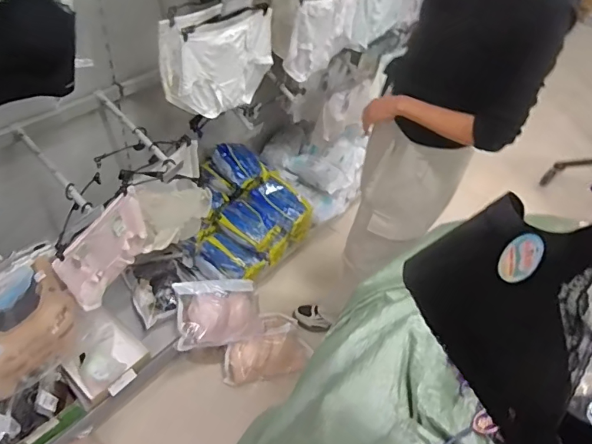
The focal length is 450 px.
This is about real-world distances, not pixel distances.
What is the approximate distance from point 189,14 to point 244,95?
313mm

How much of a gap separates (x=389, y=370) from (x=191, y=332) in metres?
0.960

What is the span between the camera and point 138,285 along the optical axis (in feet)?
5.569

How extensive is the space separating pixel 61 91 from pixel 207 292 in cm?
95.4

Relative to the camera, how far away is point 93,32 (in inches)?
50.41

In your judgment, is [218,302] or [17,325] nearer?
[17,325]

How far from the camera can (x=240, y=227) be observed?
5.936ft

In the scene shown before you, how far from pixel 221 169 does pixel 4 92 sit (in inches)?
45.04

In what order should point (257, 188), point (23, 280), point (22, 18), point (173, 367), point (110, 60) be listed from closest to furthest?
point (22, 18) < point (23, 280) < point (110, 60) < point (173, 367) < point (257, 188)

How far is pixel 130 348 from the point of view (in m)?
1.480

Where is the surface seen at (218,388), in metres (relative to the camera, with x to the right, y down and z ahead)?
(-0.283, 0.605, 1.626)

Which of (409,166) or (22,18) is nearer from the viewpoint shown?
(22,18)

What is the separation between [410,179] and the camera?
1259 millimetres

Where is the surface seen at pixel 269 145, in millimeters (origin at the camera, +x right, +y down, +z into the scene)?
(-134, -381, 2242)

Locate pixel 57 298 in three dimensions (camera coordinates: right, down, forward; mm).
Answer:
(-644, 206, 1172)

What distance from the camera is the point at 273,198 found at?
1876 millimetres

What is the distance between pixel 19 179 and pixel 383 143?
3.512ft

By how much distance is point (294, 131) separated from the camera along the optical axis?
7.430ft

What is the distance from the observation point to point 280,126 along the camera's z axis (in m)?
2.229

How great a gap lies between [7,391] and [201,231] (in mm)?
900

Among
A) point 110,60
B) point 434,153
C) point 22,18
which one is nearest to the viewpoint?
point 22,18

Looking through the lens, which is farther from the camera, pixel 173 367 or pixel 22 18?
pixel 173 367

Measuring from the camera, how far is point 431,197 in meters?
1.293
